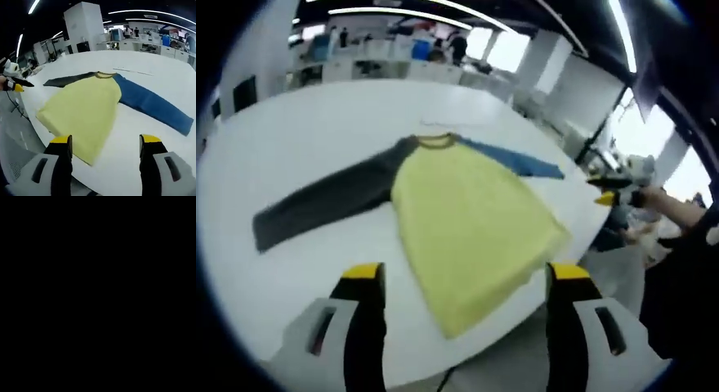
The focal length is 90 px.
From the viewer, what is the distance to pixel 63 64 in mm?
973

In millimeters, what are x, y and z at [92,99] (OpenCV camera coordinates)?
(-21, 6, 355)

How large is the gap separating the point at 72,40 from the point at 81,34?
57.8cm

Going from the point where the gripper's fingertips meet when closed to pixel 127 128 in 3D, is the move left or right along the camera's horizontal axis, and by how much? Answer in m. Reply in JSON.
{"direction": "right", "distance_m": 0.061}

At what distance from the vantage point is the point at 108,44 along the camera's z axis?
3286 millimetres

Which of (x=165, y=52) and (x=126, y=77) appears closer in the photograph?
(x=126, y=77)

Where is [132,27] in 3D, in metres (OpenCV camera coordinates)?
(2.364, -5.133, 4.311)

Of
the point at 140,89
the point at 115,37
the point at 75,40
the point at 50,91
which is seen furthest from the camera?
the point at 75,40

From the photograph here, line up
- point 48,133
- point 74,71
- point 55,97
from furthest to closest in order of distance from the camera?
point 74,71 > point 55,97 > point 48,133

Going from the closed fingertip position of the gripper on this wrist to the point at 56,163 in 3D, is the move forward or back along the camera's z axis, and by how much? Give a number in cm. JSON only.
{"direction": "back", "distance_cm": 7.4}

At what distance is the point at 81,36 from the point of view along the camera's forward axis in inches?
97.18

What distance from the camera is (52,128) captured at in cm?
28.0

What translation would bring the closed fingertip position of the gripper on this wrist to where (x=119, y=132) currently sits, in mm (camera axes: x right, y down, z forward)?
(36, 42, 104)

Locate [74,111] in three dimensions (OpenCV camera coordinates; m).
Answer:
(-0.093, 0.051, 0.326)

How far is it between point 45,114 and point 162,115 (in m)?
0.475

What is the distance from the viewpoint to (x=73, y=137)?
0.789 ft

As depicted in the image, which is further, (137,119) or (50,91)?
(50,91)

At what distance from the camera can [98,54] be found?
0.961 meters

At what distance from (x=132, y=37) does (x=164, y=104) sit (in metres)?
4.965

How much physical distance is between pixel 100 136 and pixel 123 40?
253.0cm

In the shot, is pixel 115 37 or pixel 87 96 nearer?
pixel 87 96

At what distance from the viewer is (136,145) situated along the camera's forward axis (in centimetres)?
18.5

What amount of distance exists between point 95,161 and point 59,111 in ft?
0.827

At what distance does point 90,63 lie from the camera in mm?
732

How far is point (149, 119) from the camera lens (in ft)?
0.755

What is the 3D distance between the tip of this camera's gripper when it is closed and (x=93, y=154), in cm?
11.7

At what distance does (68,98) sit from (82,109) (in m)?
0.116
